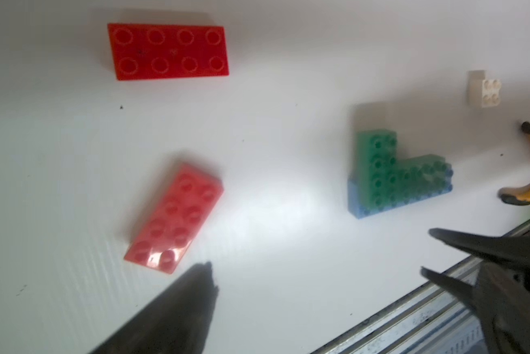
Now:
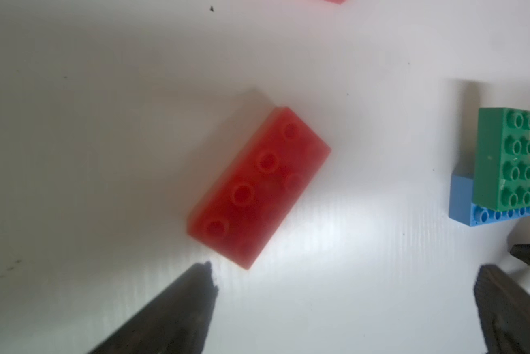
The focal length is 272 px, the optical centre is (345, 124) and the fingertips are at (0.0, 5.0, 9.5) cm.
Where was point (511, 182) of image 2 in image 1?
[377, 188]
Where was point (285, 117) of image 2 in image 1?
[181, 176]
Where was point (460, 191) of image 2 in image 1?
[351, 192]
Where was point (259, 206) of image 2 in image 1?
[171, 235]
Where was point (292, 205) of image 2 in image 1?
[196, 231]
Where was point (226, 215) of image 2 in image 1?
[148, 244]
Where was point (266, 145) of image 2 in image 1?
[169, 198]
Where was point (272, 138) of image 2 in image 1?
[173, 193]
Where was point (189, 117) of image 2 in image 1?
[118, 182]
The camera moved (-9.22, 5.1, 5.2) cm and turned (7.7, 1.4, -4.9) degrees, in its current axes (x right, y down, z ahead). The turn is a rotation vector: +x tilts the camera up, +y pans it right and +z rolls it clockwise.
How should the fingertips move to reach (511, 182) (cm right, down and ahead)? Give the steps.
Same point in image 1: (377, 188)
Lens distortion: small
Corrected for the turn = (377, 188) rotated by (-7.7, -1.4, 4.9) degrees = (364, 230)
Shift in x = 364 − 511 = -147 px
Pixels from centre = 364 − 345 = 19 px
Depth = (focal length × move right − pixels from centre × move ahead) / shift = (272 × (-9.22) − 19 × 5.2) / (-147) = (-2507.84 − 98.8) / (-147) = -2606.64 / (-147) = 17.7 cm
Right of the camera ≈ 10.8 cm
Down from the camera ≈ 3.5 cm
From the fingertips = (right, down, depth) − fingertips = (10.8, 3.5, 17.7) − (0.0, 5.0, 9.5) = (10.8, -1.5, 8.2) cm
Would closing now pinch that exact spot? no
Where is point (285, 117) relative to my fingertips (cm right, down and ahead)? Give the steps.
Same point in image 1: (181, 176)
Lens distortion: small
Corrected for the turn = (181, 176) rotated by (-7.7, -1.4, 4.9) degrees = (161, 201)
Shift in x = 161 − 285 = -124 px
Pixels from centre = 161 − 345 = -184 px
Depth = (focal length × move right − pixels from centre × move ahead) / shift = (272 × (-9.22) − (-184) × 5.2) / (-124) = (-2507.84 − (-956.8)) / (-124) = -1551.04 / (-124) = 12.5 cm
Right of the camera = (x − centre x) × depth / focal length = (285 − 345) × 12.5 / 272 = -2.8 cm
Down from the camera = (y − centre y) × depth / focal length = (117 − 124) × 12.5 / 272 = -0.3 cm
From the fingertips = (right, down, depth) − fingertips = (-2.8, -0.3, 12.5) − (0.0, 5.0, 9.5) = (-2.8, -5.3, 3.0) cm
Would closing now pinch that exact spot? no
